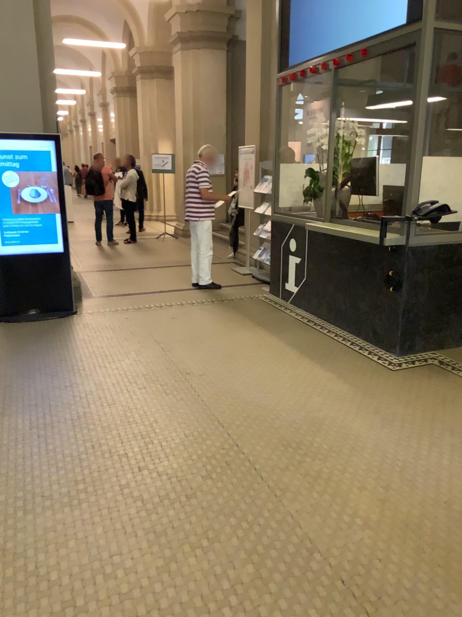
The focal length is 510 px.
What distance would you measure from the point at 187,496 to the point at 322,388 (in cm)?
151

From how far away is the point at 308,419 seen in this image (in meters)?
3.15

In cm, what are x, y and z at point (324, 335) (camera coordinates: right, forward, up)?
(87, 477, -26)

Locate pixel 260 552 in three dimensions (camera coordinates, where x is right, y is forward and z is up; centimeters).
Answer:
(11, 206, -99)

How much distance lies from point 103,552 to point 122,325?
3.05 meters

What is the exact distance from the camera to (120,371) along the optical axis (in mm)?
3879

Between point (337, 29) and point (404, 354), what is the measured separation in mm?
2914

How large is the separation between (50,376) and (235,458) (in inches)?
69.1

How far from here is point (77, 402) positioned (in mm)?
3352

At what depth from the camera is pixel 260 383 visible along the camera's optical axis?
3.69 metres

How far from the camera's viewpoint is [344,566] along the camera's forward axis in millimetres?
1981

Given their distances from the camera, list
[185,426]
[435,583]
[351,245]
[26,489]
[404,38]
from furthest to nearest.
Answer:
1. [351,245]
2. [404,38]
3. [185,426]
4. [26,489]
5. [435,583]

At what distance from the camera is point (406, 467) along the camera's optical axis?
263cm

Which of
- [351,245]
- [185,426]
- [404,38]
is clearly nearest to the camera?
[185,426]

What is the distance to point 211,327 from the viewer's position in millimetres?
4906

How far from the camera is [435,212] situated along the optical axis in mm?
3842

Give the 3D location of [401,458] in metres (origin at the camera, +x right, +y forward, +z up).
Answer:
(0.91, 2.72, -0.81)

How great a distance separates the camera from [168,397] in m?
3.44

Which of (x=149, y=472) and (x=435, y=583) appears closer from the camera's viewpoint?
(x=435, y=583)

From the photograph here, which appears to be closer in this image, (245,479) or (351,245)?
(245,479)

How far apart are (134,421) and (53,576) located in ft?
3.98

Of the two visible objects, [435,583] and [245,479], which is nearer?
[435,583]

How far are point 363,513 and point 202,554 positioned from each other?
753mm
